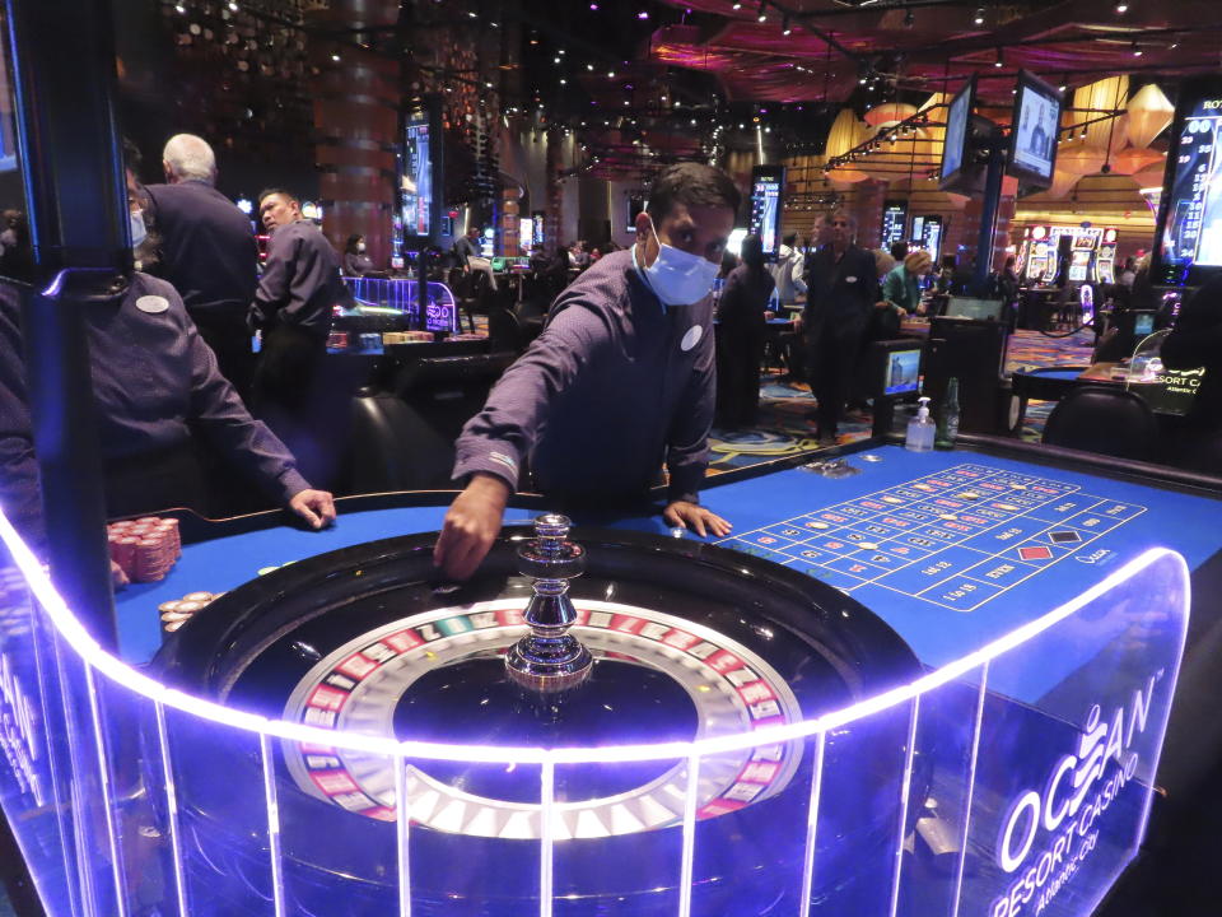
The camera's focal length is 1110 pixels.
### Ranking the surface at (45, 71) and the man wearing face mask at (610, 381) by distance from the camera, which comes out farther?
the man wearing face mask at (610, 381)

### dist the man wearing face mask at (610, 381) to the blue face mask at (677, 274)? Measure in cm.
22 centimetres

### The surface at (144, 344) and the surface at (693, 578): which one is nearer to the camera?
the surface at (693, 578)

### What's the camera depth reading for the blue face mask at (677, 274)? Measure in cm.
184 centimetres

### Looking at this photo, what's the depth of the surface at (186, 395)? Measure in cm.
197 centimetres

